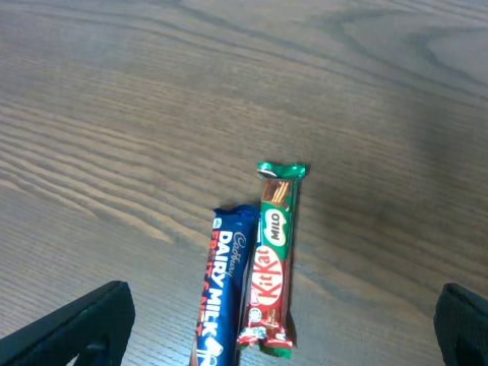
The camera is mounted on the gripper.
> Determine the left-right offset of the blue-wrapped chocolate bar at 236,220 from the fingertips. [centimeters]
left by 3.3 cm
> Can you tell how far the blue-wrapped chocolate bar at 236,220 is from the camera? [centimeters]
25.2 cm
